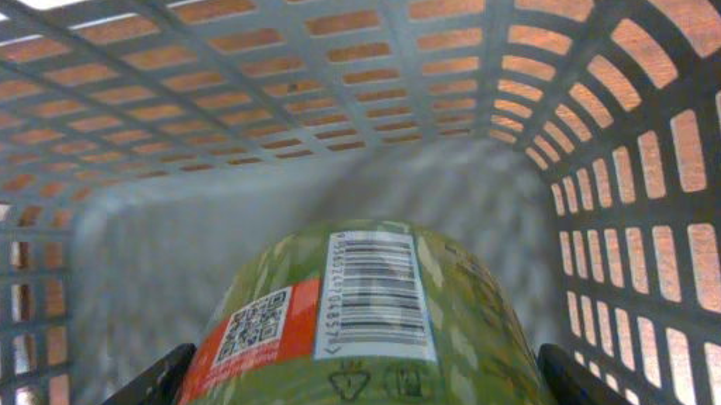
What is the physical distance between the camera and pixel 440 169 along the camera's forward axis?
309 mm

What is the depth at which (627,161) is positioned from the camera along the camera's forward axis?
176 millimetres

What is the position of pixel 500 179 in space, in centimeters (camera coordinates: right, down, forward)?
(9.3, -1.5, 29.9)

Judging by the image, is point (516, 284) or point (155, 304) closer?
point (516, 284)

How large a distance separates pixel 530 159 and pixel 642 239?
12.3 cm

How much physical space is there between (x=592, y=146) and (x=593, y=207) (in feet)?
0.104

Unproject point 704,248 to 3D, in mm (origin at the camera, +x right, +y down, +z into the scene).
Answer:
(106, 14, 136)

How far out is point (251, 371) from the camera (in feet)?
0.213

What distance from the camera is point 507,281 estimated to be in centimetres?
29.4

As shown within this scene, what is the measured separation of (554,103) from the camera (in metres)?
0.209

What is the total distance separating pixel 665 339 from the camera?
0.166 m

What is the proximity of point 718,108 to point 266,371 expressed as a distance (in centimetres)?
13.3

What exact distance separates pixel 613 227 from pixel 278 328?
0.178 metres

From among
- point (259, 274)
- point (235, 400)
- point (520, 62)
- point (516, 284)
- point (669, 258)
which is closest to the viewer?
point (235, 400)

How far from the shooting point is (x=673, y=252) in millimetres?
153

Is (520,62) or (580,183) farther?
(580,183)

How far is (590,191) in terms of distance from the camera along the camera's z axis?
0.218 metres

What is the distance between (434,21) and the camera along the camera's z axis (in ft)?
0.536

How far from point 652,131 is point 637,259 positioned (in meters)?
0.055

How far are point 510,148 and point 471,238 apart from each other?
0.213 feet

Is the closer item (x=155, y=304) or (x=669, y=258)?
(x=669, y=258)

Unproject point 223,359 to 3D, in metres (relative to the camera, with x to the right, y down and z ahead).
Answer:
(-0.021, 0.024, 0.071)

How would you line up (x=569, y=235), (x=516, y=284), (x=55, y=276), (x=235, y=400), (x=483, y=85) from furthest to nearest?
(x=55, y=276), (x=516, y=284), (x=569, y=235), (x=483, y=85), (x=235, y=400)
